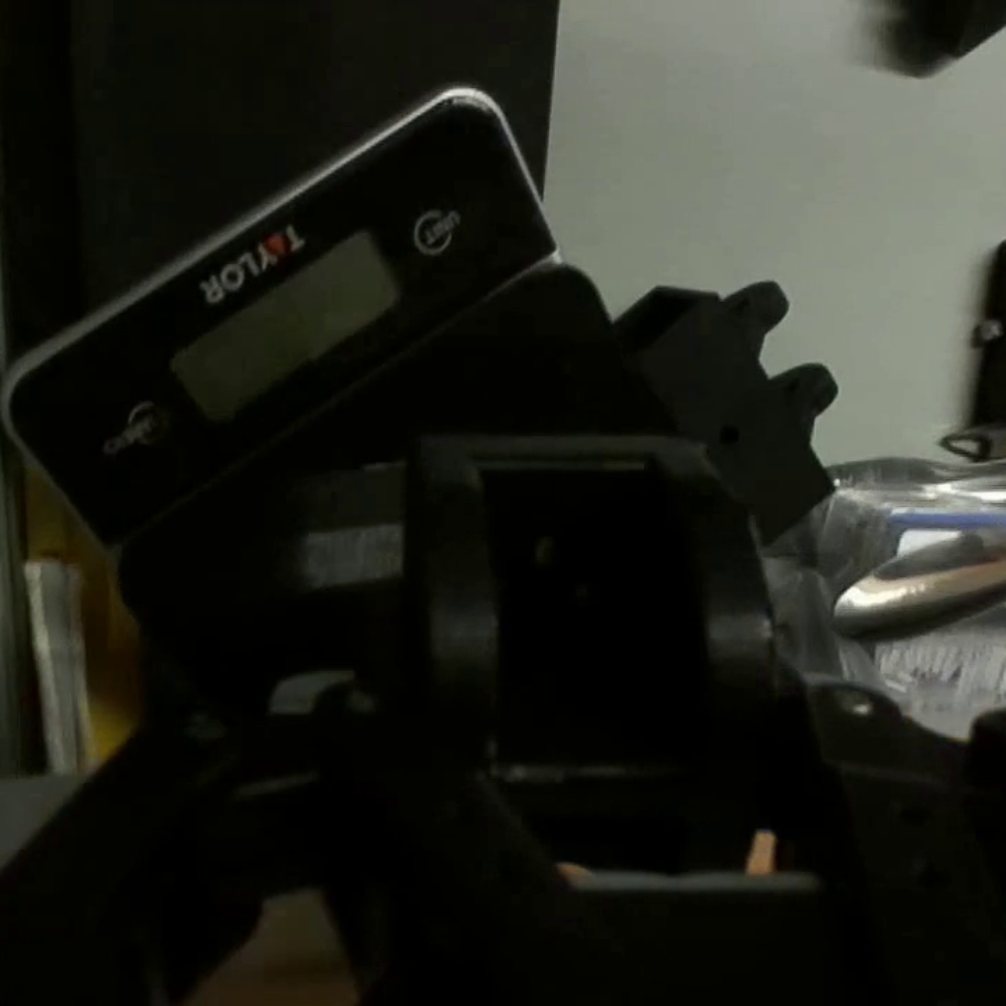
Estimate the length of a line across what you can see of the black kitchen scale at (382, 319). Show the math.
True size ≈ 14.2 cm
Opposite edges: (79, 513), (558, 256)
Size in the image = √((558 - 79)² + (513 - 256)²) = 544 px
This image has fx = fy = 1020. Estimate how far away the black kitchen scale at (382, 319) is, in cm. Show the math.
Depth = focal length · true size / size in the image = 1020 · 14.2 / 544 = 26.6 cm
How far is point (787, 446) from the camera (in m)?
0.30
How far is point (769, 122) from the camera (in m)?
0.31
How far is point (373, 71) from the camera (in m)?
0.26
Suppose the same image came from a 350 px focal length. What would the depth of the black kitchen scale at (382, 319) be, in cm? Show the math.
Depth = focal length · true size / size in the image = 350 · 14.2 / 544 = 9.1 cm
